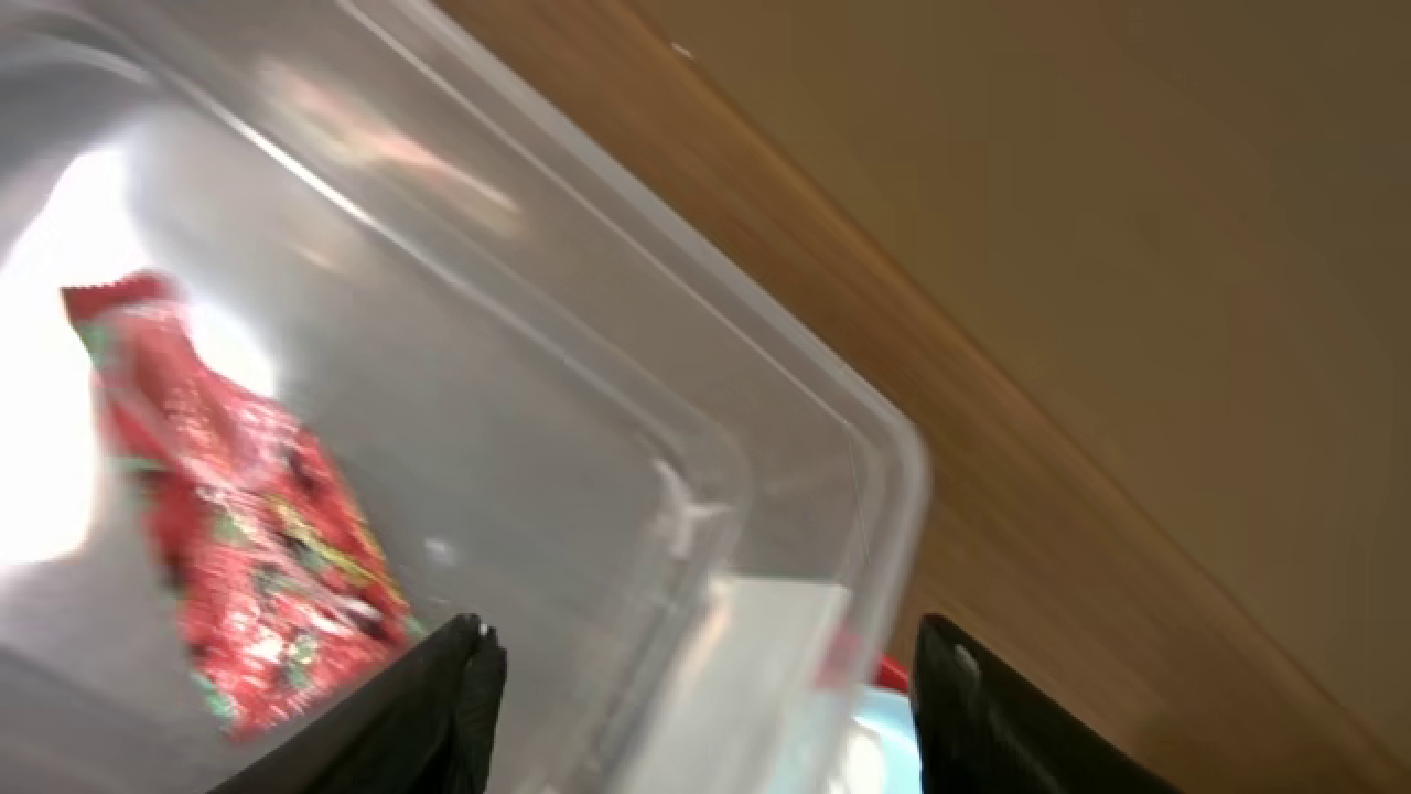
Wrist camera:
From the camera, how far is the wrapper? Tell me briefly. I'd estimate 21.2cm.
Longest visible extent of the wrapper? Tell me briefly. It's 14.2cm long.
